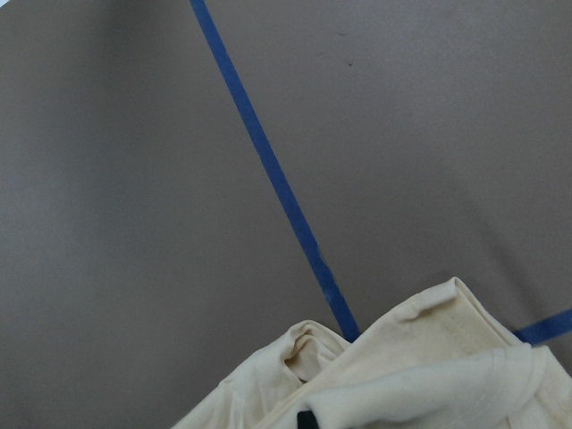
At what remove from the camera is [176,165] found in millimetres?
295

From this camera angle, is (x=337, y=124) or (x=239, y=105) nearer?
(x=337, y=124)

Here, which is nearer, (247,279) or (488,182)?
(488,182)

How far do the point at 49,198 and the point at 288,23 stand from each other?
0.23 m

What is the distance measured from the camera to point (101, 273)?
0.996 feet

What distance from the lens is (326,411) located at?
17.5 cm

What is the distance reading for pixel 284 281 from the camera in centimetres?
26.2

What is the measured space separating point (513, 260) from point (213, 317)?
18.4 cm

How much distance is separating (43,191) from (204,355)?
0.19m

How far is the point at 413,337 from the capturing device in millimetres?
232

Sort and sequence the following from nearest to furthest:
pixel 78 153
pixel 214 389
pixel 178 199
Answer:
pixel 214 389 < pixel 178 199 < pixel 78 153

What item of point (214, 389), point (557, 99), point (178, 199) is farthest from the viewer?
point (178, 199)

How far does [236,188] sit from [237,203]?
0.01 meters

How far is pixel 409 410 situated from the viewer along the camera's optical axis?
18.2 cm

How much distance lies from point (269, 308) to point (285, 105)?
133 millimetres

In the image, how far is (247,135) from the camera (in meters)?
0.28

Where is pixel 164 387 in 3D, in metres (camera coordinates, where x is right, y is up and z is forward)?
(-0.083, -0.118, 0.279)

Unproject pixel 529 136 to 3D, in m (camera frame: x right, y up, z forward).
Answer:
(0.134, 0.043, 0.229)

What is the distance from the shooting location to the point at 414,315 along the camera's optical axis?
23.2cm

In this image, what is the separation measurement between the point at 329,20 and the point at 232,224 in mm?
149

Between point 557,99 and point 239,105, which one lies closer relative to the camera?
point 557,99

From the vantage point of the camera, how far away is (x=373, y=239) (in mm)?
248

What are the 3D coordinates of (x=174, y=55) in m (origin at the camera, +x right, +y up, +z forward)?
(-0.083, 0.116, 0.304)
